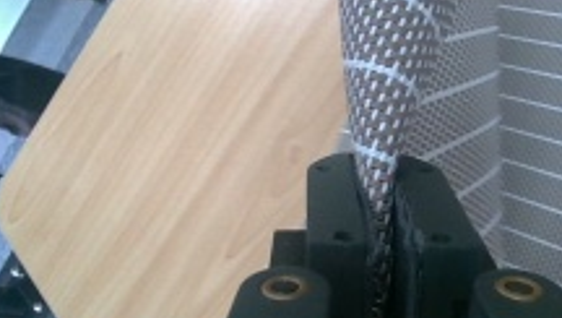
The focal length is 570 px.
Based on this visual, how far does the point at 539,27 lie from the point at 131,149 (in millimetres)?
236

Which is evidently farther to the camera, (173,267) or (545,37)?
(173,267)

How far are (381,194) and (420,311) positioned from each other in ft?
0.077

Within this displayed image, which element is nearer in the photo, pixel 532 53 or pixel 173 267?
pixel 532 53

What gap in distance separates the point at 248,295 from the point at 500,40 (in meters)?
0.202

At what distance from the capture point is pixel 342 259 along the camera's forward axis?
0.082 meters

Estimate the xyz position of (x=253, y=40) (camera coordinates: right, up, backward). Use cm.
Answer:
(-1.4, 6.4, -32.0)

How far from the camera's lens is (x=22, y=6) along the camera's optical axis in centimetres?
167.1

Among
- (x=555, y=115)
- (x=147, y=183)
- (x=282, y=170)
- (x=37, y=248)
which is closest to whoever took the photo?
(x=555, y=115)

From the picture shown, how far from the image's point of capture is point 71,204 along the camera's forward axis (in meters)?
0.368

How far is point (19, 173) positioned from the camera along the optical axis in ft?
1.341

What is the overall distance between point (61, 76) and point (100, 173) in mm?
1046

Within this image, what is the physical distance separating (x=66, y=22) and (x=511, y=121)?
1598mm

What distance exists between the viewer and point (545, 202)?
20.7 centimetres

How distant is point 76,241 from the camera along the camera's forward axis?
354mm

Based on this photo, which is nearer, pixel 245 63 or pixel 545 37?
pixel 545 37

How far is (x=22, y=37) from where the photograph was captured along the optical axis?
68.01 inches

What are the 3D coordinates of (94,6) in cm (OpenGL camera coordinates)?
(-48.2, 39.5, -157.2)

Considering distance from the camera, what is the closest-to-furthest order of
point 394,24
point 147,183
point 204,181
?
1. point 394,24
2. point 204,181
3. point 147,183

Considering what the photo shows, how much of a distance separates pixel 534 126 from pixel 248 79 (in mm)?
154

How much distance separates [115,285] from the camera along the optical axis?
32.4 cm

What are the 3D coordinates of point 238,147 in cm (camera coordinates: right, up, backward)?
(-2.2, 0.6, -30.3)

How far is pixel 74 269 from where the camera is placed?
348 mm
